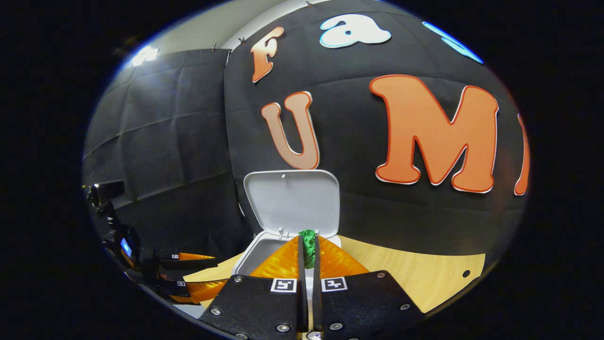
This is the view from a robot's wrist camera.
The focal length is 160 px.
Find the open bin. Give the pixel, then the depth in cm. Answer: <257, 250>, 32.6 cm
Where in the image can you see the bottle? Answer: I'd need a view that shows the bottle, and this one doesn't.
